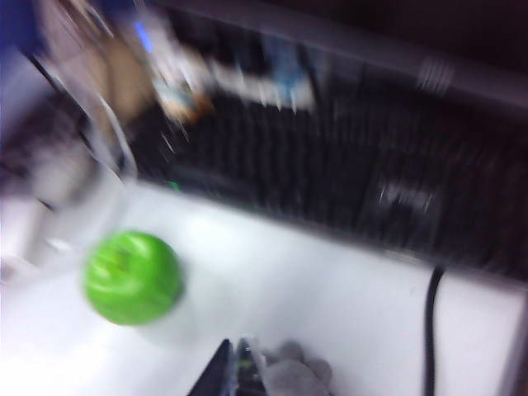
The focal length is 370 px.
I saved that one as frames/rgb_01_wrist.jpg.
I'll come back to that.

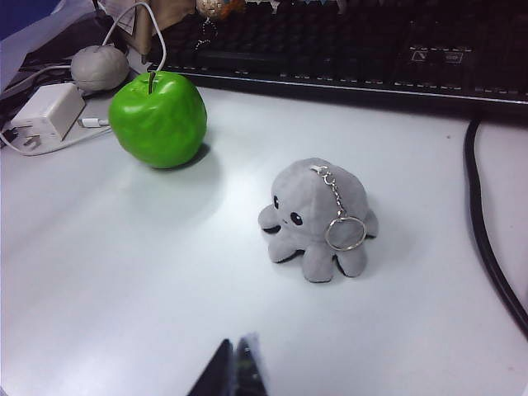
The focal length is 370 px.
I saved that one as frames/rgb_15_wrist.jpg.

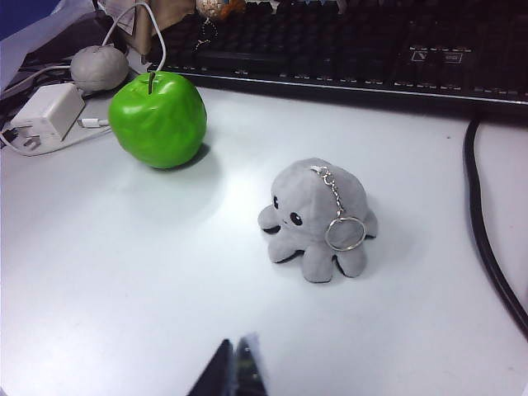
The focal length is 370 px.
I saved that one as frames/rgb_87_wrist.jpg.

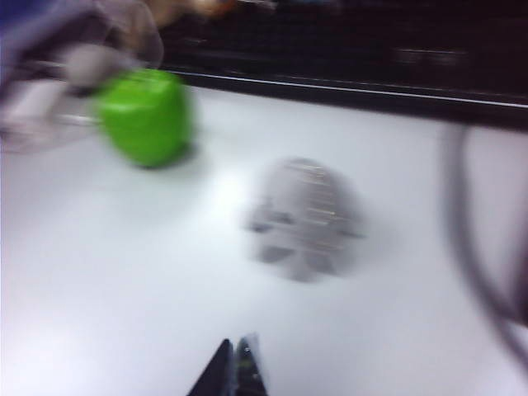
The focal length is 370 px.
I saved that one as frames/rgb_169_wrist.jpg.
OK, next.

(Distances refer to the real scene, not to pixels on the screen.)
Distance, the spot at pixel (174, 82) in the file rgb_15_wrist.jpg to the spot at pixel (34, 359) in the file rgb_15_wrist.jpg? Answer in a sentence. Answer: That's roughly 222 mm.
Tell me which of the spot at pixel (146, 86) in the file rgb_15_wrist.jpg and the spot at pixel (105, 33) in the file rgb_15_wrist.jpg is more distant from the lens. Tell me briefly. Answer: Farther: the spot at pixel (105, 33) in the file rgb_15_wrist.jpg
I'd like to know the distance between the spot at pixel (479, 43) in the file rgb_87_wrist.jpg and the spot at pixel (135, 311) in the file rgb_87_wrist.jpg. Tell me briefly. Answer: approx 354 mm
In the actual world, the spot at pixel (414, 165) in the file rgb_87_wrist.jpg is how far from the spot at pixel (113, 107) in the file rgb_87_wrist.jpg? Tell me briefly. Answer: Straight line: 249 mm.
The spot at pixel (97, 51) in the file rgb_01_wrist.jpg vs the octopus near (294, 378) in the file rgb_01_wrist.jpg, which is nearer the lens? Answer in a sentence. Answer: The closer one is the octopus near (294, 378) in the file rgb_01_wrist.jpg.
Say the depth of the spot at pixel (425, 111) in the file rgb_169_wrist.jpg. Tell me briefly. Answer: About 351 mm from the camera.
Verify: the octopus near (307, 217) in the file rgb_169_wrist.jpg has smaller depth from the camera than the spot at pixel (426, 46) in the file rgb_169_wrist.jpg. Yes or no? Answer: Yes.
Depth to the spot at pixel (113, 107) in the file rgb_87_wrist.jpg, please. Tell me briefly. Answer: 308 mm from the camera.
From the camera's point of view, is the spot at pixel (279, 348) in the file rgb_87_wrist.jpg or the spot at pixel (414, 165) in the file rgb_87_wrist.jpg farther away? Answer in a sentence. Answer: The farther one is the spot at pixel (414, 165) in the file rgb_87_wrist.jpg.
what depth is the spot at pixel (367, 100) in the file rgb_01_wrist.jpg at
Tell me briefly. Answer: Somewhere near 426 mm.
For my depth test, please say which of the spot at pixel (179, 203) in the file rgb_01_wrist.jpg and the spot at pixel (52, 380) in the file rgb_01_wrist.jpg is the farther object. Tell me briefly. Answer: The spot at pixel (179, 203) in the file rgb_01_wrist.jpg.
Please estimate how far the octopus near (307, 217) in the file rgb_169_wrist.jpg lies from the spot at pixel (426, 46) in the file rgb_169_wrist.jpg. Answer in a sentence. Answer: I get 228 mm.
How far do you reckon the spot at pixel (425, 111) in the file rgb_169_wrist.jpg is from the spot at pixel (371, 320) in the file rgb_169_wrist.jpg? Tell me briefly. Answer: Roughly 218 mm.
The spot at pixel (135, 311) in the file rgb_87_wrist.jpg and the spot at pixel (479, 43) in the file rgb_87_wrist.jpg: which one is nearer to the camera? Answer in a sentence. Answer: That's the spot at pixel (135, 311) in the file rgb_87_wrist.jpg.
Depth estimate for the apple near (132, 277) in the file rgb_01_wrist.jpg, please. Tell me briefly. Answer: Close to 308 mm.
